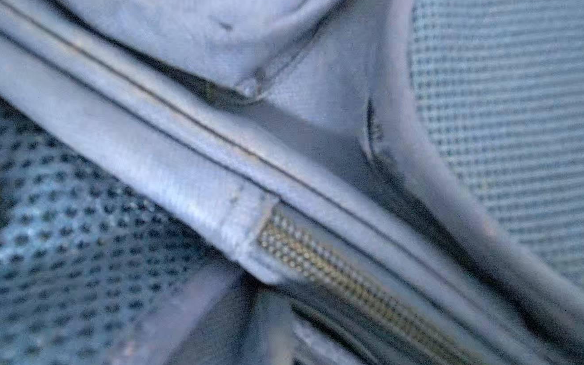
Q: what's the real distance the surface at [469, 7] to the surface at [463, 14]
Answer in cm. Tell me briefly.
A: Just about 0.2 cm.
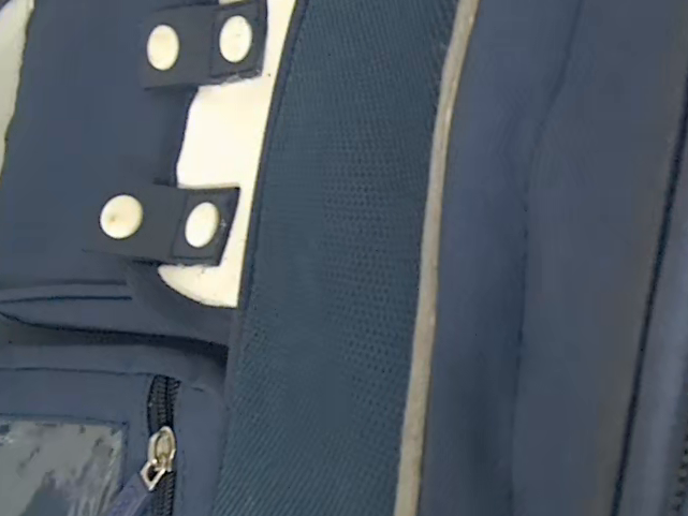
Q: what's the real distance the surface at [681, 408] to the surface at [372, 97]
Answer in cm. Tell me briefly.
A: Just about 14.4 cm.
